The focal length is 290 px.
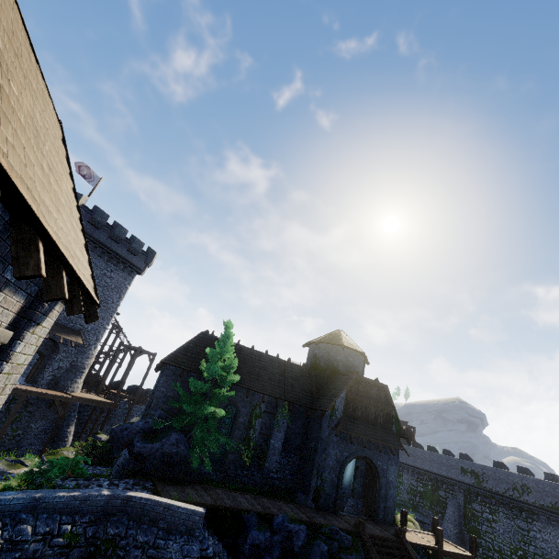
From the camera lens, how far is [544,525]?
3018 cm

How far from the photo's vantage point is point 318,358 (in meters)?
27.5

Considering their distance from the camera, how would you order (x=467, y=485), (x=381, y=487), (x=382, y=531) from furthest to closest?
1. (x=467, y=485)
2. (x=381, y=487)
3. (x=382, y=531)

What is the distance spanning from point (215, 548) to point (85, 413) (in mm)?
28472

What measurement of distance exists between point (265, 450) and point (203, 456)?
523 cm

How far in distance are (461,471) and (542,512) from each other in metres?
8.96

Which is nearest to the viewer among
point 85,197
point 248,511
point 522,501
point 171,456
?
point 248,511

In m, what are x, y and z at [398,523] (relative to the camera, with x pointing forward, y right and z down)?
(22.62, 9.11, 18.60)

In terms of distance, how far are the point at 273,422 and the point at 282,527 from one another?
807 centimetres

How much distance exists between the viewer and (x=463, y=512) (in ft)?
123

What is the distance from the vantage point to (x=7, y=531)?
834 centimetres

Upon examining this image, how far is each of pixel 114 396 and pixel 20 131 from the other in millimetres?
45361

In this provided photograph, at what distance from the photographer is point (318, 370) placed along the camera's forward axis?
26928 millimetres

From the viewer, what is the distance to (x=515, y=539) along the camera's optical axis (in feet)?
105

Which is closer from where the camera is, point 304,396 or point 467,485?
point 304,396

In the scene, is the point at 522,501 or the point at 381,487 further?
the point at 522,501

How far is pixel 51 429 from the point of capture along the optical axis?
2752cm

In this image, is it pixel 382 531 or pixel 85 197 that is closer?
pixel 382 531

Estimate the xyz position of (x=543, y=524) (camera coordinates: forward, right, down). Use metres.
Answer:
(30.27, 27.10, 25.10)

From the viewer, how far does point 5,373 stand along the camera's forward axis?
5.20 meters

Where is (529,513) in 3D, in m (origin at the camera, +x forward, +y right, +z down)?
(31.62, 26.74, 25.04)

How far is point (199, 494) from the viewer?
15527 millimetres

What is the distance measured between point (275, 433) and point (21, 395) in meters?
20.4
